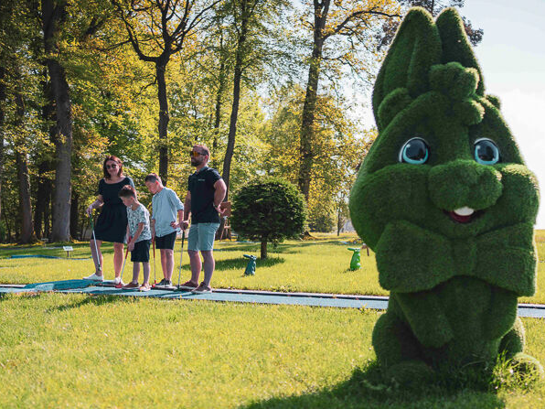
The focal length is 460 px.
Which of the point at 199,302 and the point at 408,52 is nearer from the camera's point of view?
the point at 408,52

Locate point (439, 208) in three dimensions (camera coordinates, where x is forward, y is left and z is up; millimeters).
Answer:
(3304, -1250, -27)

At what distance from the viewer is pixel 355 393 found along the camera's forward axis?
11.2 ft

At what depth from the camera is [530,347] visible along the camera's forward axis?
4.46m

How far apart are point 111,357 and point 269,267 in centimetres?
769

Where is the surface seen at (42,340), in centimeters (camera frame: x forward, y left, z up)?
(510, 238, -143)

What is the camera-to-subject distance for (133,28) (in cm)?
2343

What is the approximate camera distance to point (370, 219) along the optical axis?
11.4ft

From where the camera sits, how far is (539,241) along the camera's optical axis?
77.9 ft

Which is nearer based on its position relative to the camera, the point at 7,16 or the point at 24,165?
the point at 7,16

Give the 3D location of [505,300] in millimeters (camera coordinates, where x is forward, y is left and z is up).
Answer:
(3317, -1775, -731)

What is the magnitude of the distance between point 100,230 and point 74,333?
3520 mm

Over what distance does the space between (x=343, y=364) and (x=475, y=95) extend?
2587 mm

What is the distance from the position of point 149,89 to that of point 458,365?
27.5m

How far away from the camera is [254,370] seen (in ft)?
13.1

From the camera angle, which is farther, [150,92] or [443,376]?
[150,92]

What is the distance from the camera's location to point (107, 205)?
8.46m

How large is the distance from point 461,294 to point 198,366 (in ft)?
7.59

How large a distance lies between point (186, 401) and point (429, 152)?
2.61 metres

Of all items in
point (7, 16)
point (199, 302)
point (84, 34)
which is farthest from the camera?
point (84, 34)

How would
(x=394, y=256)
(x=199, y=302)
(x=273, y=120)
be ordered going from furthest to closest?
(x=273, y=120) → (x=199, y=302) → (x=394, y=256)

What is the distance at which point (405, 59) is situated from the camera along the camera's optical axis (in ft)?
12.7

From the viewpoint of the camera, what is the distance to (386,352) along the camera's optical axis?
3561 millimetres
